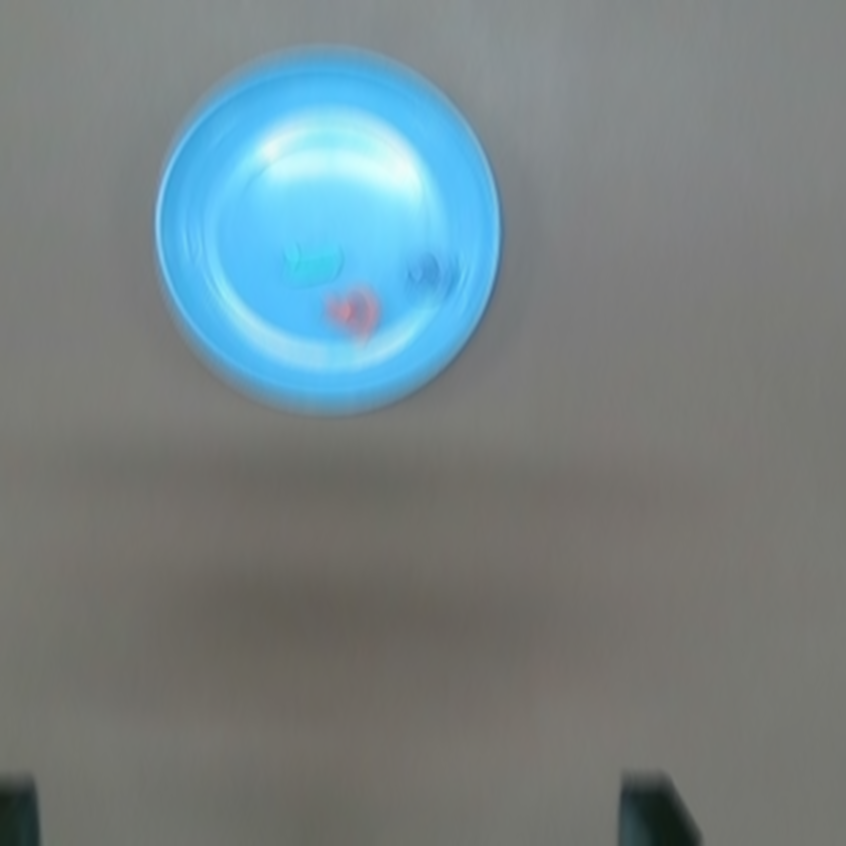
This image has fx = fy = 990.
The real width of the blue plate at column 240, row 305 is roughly 7.9 inches.
